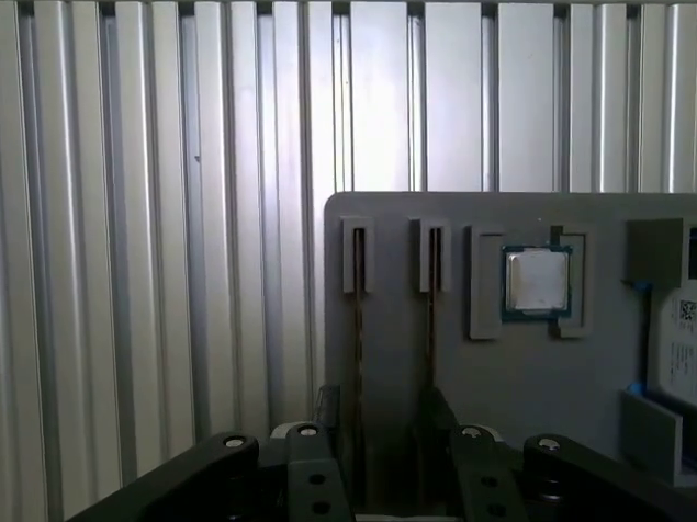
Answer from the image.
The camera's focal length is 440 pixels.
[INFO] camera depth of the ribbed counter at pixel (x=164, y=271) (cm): 22.8
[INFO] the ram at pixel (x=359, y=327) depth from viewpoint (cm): 22.2
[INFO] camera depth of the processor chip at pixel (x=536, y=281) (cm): 21.6
